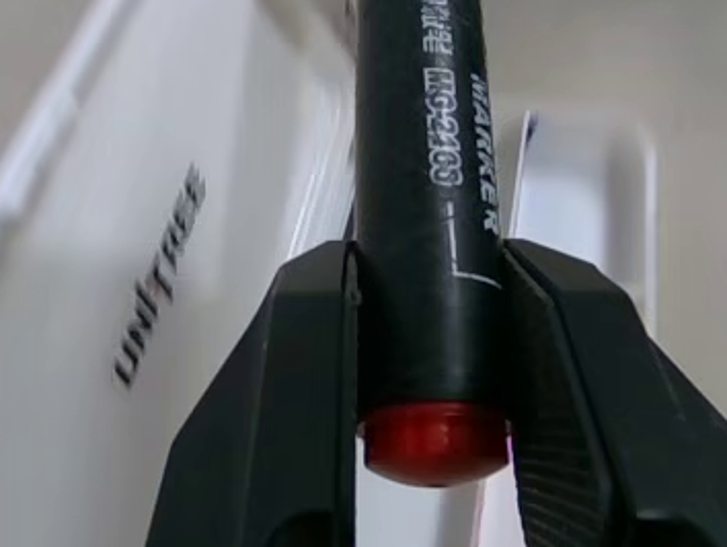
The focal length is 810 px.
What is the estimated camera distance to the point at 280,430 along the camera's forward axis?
66 millimetres

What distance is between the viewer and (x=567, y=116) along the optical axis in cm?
25.7

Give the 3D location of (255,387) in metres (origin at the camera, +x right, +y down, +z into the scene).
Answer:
(-0.009, 0.010, 0.070)

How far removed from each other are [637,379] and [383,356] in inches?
1.11

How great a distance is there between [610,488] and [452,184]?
0.144 ft

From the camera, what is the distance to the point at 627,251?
0.229m

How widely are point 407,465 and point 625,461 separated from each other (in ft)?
0.089

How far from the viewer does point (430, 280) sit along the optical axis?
90 mm

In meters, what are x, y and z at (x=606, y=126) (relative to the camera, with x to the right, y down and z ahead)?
(0.077, -0.047, 0.253)

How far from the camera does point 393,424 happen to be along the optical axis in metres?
0.085

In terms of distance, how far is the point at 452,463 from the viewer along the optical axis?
84 millimetres

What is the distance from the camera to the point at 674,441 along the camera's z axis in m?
0.064

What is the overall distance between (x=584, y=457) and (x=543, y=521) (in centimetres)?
1.5

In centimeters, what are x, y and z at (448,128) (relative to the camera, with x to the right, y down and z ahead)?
(1.1, -1.8, 10.0)

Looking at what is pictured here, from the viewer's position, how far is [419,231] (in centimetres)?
9.3

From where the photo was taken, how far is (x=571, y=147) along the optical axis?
25.0 cm
